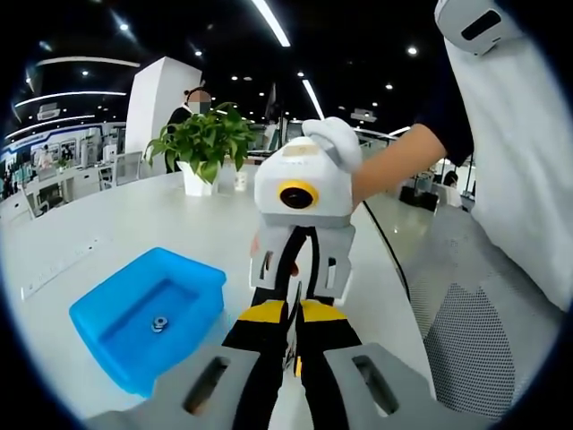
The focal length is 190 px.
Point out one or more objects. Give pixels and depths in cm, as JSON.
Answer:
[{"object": "potted plant", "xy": [207, 144], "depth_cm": 52.1}]

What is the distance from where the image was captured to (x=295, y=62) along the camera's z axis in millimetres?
2676

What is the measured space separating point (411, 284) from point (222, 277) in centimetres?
30.5

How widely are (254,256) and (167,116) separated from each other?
11.031 ft

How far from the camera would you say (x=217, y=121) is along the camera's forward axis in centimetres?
56.0

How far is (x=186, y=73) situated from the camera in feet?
7.513

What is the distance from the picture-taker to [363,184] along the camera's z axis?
0.726 ft

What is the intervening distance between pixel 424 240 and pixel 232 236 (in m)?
0.387

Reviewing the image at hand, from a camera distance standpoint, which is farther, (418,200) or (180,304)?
(418,200)

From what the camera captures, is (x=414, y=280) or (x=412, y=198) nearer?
(x=414, y=280)

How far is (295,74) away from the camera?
10.485 feet

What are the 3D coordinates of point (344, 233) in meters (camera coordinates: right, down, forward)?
(0.045, 0.015, 0.154)

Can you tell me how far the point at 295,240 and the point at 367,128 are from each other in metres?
6.391

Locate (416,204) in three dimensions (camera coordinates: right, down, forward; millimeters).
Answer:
(3372, -289, 4223)

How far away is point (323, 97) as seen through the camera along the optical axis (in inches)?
164.94

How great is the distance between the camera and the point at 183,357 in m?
0.116

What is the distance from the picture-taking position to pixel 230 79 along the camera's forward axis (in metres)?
3.349

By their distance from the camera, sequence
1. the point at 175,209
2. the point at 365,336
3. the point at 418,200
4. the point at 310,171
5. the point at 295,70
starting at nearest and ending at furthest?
the point at 310,171, the point at 365,336, the point at 175,209, the point at 295,70, the point at 418,200
